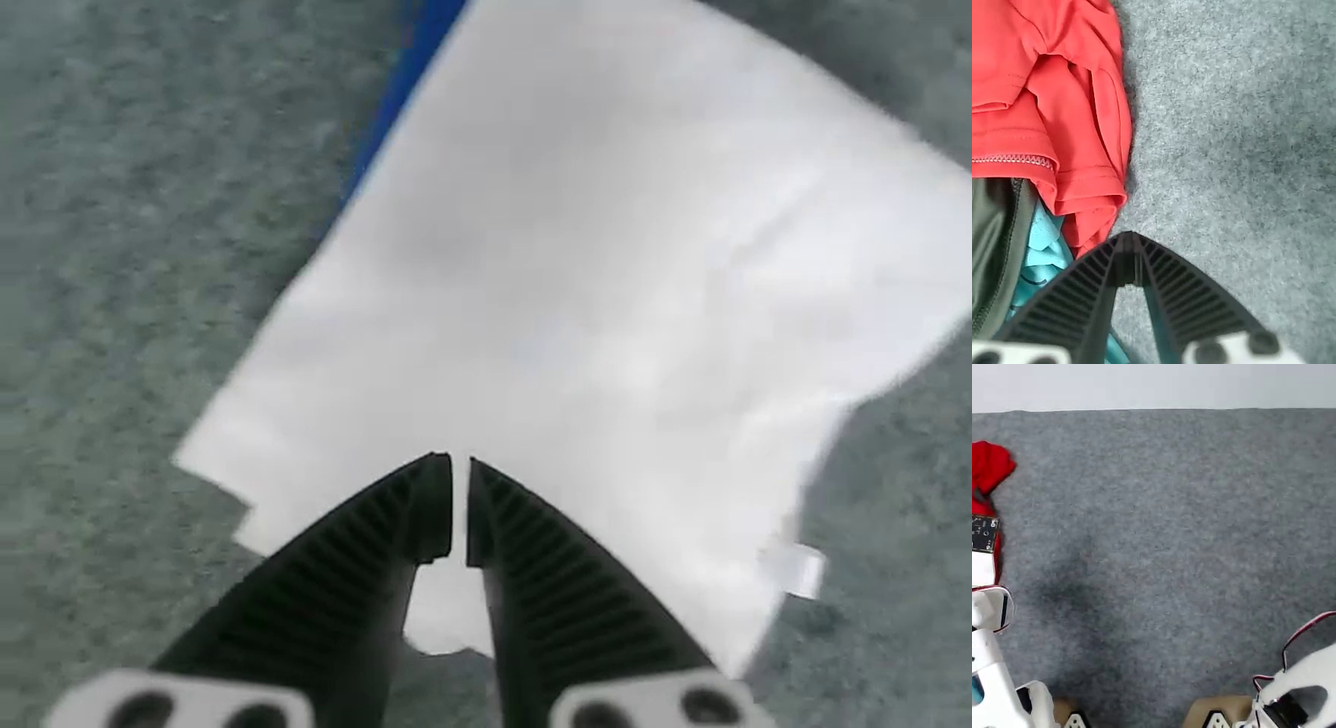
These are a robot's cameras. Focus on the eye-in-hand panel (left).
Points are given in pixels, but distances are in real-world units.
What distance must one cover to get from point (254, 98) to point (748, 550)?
0.667ft

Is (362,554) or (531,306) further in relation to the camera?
(531,306)

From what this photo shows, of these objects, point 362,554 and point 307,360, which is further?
point 307,360

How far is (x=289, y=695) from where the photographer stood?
0.07m

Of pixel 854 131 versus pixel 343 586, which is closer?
pixel 343 586

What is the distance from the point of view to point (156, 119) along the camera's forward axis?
0.20m

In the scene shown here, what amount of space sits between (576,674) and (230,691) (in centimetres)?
3.9

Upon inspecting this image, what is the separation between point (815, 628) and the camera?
0.23m

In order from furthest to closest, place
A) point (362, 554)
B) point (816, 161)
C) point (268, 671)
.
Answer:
point (816, 161)
point (362, 554)
point (268, 671)

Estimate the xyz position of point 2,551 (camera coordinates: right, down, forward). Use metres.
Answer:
(-0.153, 0.057, 0.209)

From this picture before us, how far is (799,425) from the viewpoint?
21.6 cm

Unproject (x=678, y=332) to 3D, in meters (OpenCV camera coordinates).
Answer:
(0.054, -0.010, 0.208)

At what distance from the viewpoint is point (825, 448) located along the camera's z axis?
217 mm

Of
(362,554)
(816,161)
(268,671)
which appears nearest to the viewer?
(268,671)

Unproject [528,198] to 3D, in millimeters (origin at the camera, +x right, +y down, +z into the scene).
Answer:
(8, -48, 199)

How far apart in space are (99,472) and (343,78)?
0.14 meters

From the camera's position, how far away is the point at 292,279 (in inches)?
7.96

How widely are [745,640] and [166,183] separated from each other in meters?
0.23

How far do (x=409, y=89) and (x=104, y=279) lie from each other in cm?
10.4

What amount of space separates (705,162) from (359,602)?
15.7cm

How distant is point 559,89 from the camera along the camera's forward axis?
0.629ft

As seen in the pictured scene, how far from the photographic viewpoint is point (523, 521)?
0.11 metres

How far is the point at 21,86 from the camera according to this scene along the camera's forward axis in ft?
0.64
